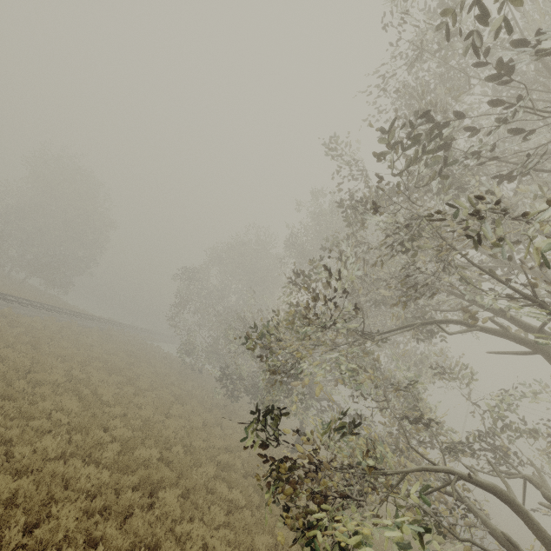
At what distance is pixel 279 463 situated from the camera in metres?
5.12

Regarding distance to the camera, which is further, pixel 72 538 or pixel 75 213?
pixel 75 213

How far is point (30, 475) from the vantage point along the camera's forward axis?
6.07 metres

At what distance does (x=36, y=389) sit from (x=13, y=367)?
2.26m

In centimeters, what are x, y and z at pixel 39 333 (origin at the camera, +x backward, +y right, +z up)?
(-1595, -1349, -331)

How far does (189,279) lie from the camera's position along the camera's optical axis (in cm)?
2773

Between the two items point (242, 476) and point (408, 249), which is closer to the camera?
point (408, 249)

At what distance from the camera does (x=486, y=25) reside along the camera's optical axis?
2.96 metres

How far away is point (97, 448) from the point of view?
8.30 meters

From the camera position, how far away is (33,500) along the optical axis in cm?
524

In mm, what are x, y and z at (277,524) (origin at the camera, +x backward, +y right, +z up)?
(-4781, 44, -4281)

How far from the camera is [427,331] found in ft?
28.6

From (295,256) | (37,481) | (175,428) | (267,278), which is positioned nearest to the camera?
(37,481)

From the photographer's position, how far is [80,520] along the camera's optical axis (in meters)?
5.33

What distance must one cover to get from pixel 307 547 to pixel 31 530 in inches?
213

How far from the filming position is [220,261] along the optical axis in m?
31.7

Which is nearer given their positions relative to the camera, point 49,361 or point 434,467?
point 434,467

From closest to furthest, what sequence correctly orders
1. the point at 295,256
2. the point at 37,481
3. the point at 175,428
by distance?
the point at 37,481, the point at 175,428, the point at 295,256

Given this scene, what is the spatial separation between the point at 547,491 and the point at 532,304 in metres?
4.46

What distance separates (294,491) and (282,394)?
7916mm
